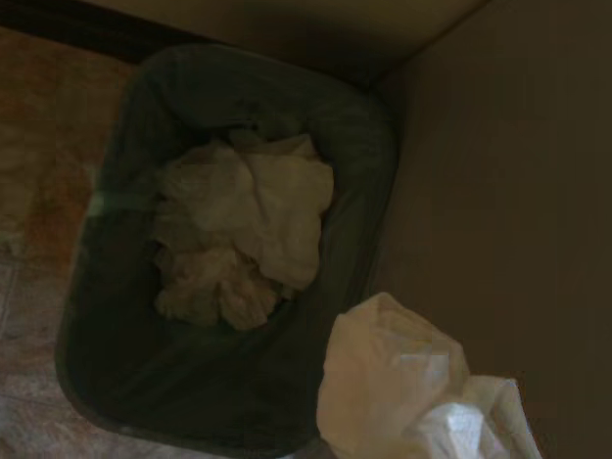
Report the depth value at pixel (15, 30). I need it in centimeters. Close to 91.9cm.
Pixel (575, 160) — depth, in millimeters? 323mm or so.
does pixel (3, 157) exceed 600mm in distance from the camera Yes
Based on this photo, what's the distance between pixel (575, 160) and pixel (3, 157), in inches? About 33.9in, straight-line.
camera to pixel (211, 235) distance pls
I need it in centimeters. I'd estimate 78.1cm.
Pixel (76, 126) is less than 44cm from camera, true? No
